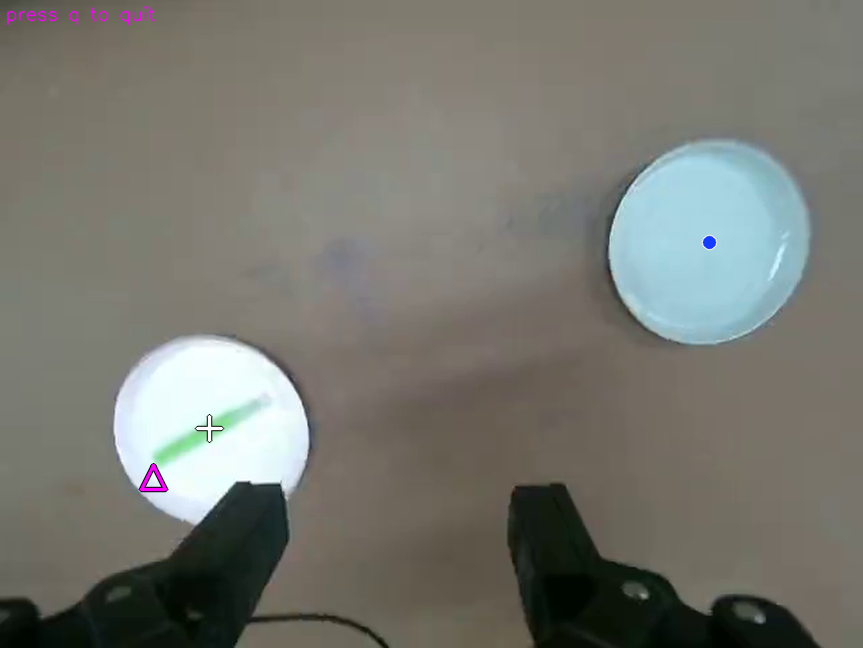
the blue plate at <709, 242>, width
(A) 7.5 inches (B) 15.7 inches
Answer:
(A)
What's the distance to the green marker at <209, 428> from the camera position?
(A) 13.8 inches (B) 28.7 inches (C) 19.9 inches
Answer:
(C)
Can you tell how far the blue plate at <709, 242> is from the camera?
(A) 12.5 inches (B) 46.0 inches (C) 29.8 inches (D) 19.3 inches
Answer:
(D)
